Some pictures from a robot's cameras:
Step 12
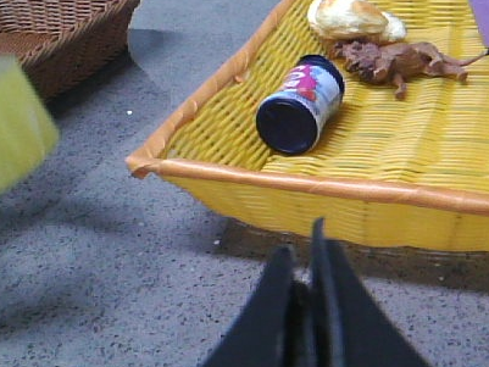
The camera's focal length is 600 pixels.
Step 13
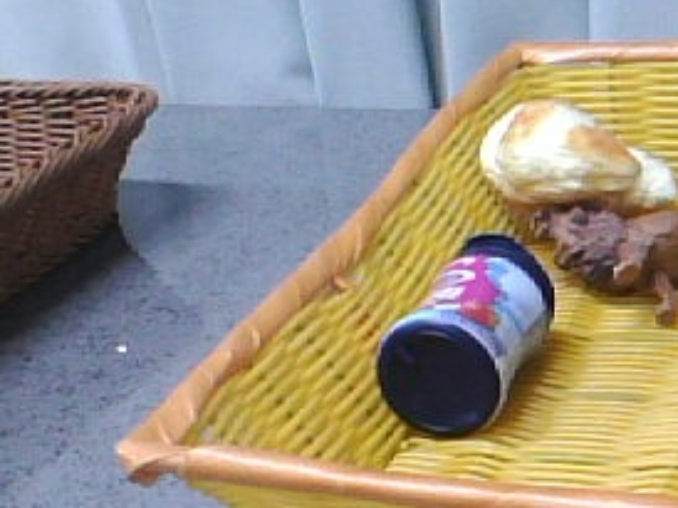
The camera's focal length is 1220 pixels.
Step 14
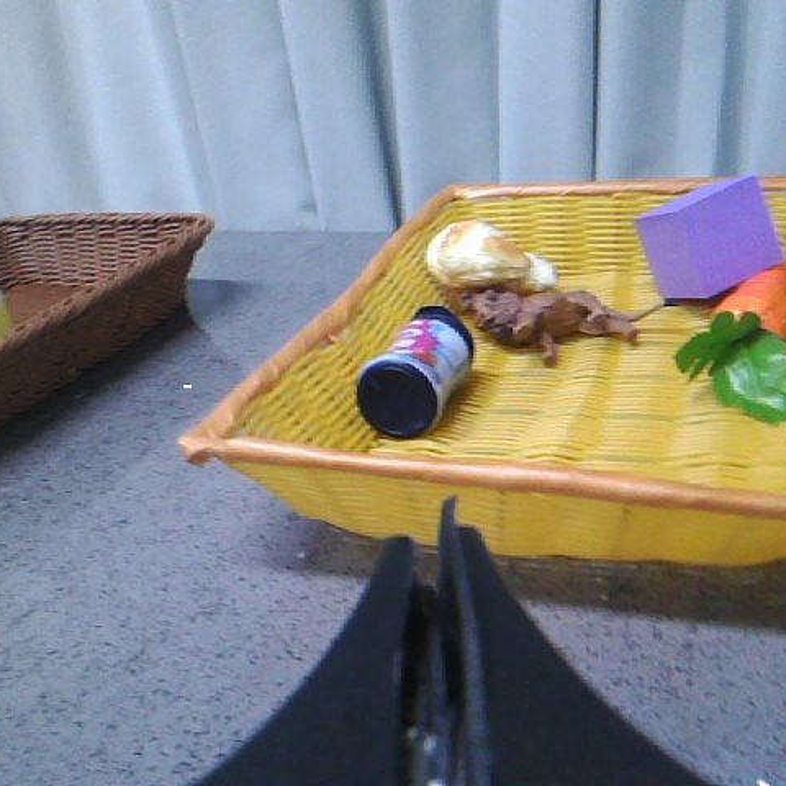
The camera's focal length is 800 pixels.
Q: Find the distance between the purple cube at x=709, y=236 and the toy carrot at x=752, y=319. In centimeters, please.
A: 9 cm
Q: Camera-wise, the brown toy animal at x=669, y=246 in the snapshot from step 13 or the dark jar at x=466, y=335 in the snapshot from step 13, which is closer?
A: the dark jar
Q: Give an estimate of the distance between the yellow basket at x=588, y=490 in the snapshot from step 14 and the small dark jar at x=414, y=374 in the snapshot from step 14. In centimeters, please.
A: 15 cm
